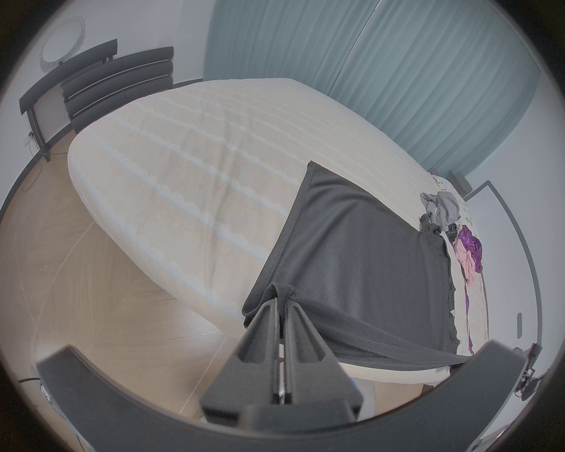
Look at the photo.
Operator: how far apart the surface at (348, 291) and the surface at (216, 121)
Answer in centimeters.
Robot: 43.9 cm
Operator: The surface at (414, 202) — depth? Answer in centimeters.
Robot: 46.5 cm
Operator: Is the surface at (403, 211) nearer the camera than the surface at (332, 132), or is it the reverse?
Robot: the surface at (403, 211)
Operator: How far are the surface at (403, 211) and the surface at (366, 164) from each other? Answer in centimeters.
Robot: 19.1 cm
Operator: How far away from the viewer does the surface at (348, 291) sit? Answer in centimeters.
Robot: 19.0 cm
Operator: Report the depth value at the surface at (216, 121). Answer in centimeters.
Robot: 30.5 cm
Operator: Estimate depth: the surface at (366, 164). Answer in centimeters.
Robot: 44.2 cm
Operator: Is the surface at (205, 356) less than 80 cm from the camera? (yes/no)
Robot: yes
